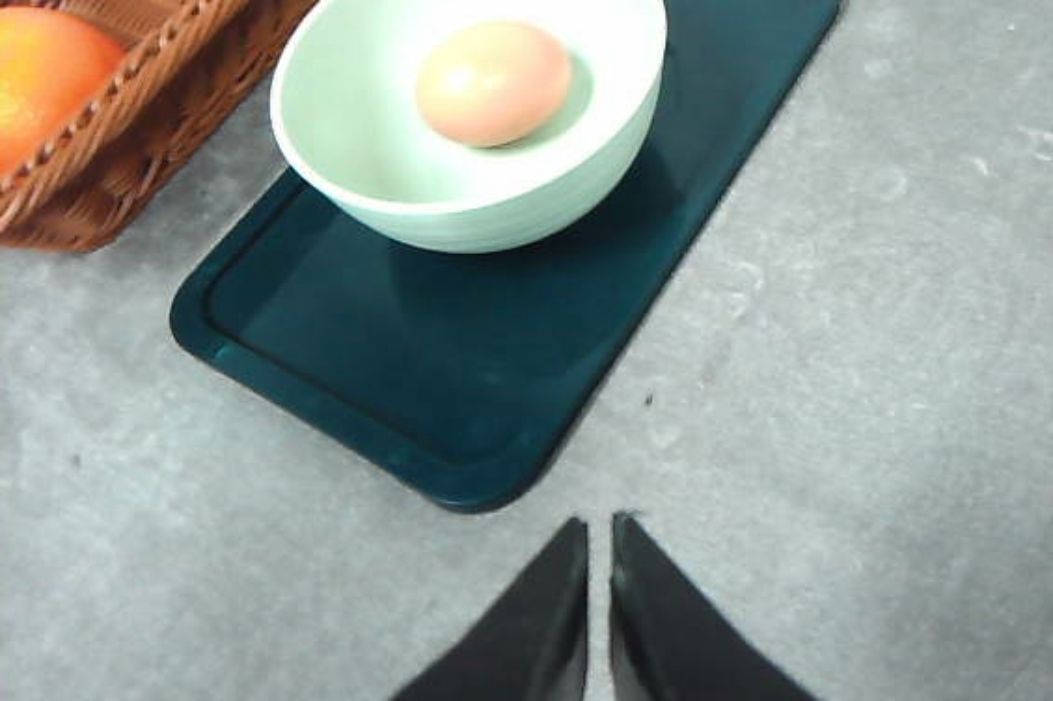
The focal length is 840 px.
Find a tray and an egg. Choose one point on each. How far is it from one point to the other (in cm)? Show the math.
Tray: at (446, 366), depth ≈ 28.9 cm
Egg: at (492, 82), depth ≈ 29.6 cm
Difference in the image plane ≈ 10.0 cm
Depth difference = 29.6 − 28.9 = 0.7 cm
Distance = √(difference in the image plane² + depth difference²) = √(10.0² + 0.7²) = 10.0 cm
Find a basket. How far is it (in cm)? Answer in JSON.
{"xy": [205, 6], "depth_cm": 31.3}
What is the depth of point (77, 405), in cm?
31.1
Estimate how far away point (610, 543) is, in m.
0.115
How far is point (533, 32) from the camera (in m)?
0.306
